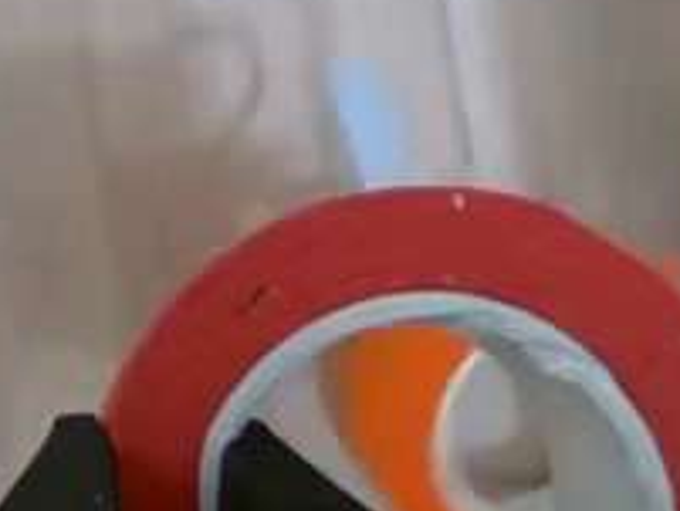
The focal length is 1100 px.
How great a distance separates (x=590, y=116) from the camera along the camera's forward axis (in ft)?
0.716

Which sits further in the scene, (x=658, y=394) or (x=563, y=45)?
(x=563, y=45)

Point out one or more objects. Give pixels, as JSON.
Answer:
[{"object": "red roll", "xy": [448, 475]}]

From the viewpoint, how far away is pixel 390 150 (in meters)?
0.211

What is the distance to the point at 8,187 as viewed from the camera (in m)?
0.196

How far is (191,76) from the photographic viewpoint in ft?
0.660

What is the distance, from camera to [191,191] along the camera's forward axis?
0.203 m

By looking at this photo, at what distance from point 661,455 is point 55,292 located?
0.120 m

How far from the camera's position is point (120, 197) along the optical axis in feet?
0.659

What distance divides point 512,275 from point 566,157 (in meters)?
0.112

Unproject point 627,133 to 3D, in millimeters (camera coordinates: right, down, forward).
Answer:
(50, -22, 220)

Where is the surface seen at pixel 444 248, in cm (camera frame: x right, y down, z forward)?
(0.9, -0.1, 11.0)

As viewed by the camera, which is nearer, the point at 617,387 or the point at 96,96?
the point at 617,387

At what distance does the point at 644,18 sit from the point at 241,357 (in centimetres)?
14.3

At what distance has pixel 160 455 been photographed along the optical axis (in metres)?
0.096

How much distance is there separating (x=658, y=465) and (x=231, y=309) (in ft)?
0.141

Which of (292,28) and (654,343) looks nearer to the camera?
(654,343)

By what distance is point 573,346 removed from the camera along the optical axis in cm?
11.2
